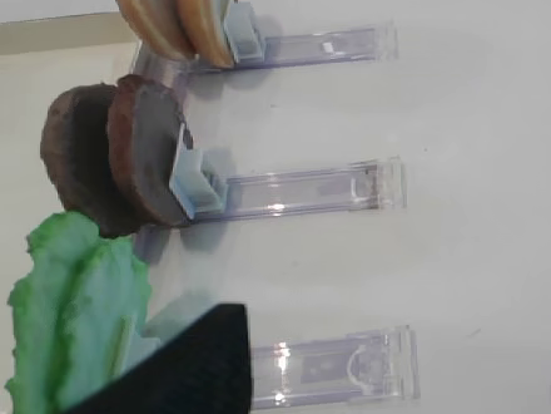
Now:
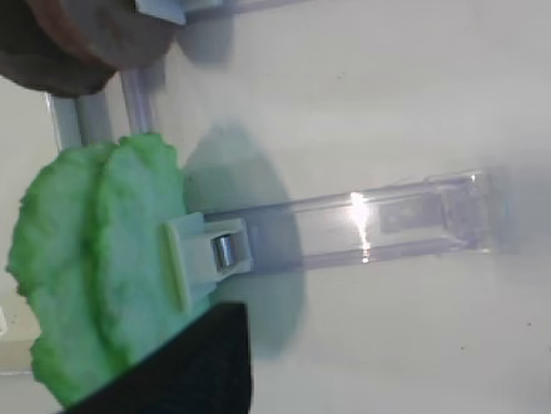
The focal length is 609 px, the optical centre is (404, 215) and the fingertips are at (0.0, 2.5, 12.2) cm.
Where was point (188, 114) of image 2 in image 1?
[168, 282]
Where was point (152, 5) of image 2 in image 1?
[177, 190]
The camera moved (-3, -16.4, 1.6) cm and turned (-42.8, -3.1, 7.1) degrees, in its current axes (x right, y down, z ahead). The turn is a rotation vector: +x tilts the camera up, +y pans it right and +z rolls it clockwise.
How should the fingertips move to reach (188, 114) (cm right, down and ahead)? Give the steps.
In image 1: (168, 282)
Lens distortion: small
Without the rotation = (168, 282) rotated by (42.8, 3.1, -7.1) degrees = (141, -193)
Parallax in y = -193 - 114 = -307 px
Pixels from centre = -193 - 215 = -408 px
Depth = (focal length × move down - pixels from centre × move ahead) / parallax = (609 × (-16.4) - (-408) × 1.6) / (-307) = (-9987.6 - (-652.8)) / (-307) = -9334.8 / (-307) = 30.4 cm
Right of the camera = (x - centre x) × depth / focal length = (188 - 404) × 30.4 / 609 = -10.8 cm
Down from the camera = (y - centre y) × depth / focal length = (114 - 215) × 30.4 / 609 = -5.0 cm
From the fingertips = (right, down, depth) - fingertips = (-10.8, -5.0, 30.4) - (0.0, 2.5, 12.2) = (-10.8, -7.5, 18.2) cm
Between the fingers? no
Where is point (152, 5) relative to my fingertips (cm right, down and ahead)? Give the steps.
In image 1: (177, 190)
Lens distortion: small
Without the rotation = (177, 190) rotated by (42.8, 3.1, -7.1) degrees = (99, -341)
Parallax in y = -341 - 5 = -346 px
Pixels from centre = -341 - 215 = -556 px
Depth = (focal length × move down - pixels from centre × move ahead) / parallax = (609 × (-16.4) - (-556) × 1.6) / (-346) = (-9987.6 - (-889.6)) / (-346) = -9098 / (-346) = 26.3 cm
Right of the camera ≈ -10.8 cm
Down from the camera ≈ -8.9 cm
From the fingertips = (right, down, depth) - fingertips = (-10.8, -8.9, 26.3) - (0.0, 2.5, 12.2) = (-10.8, -11.4, 14.1) cm
Between the fingers? no
